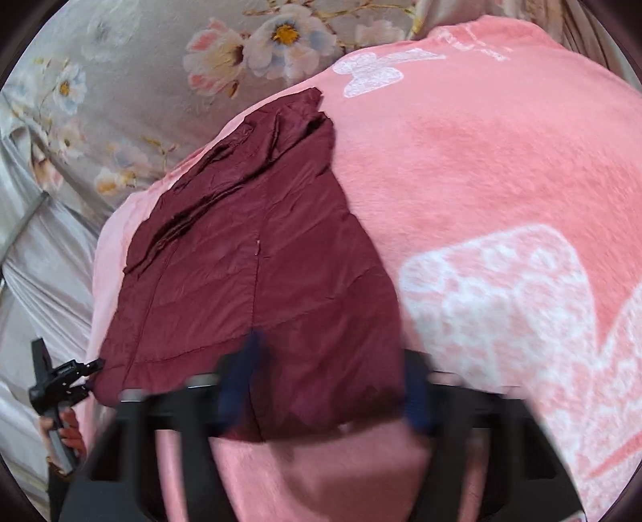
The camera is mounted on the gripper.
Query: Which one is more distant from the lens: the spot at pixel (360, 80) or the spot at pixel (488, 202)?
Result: the spot at pixel (360, 80)
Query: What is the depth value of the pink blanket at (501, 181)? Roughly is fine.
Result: 12 cm
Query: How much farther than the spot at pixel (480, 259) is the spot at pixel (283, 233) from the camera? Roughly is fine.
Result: 8 cm
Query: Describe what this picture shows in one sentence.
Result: A wide-angle view past black gripper jaws shows a quilted maroon garment lying on a pink blanket with white butterfly patterns, with grey floral fabric behind it and a hand holding a black device at the left.
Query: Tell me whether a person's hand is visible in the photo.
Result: Yes, a hand is visible at the left edge, holding a black device.
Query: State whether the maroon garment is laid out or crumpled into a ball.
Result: It is laid out on the blanket, with some creases and folds.
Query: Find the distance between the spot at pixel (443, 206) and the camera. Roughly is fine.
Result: 14 cm
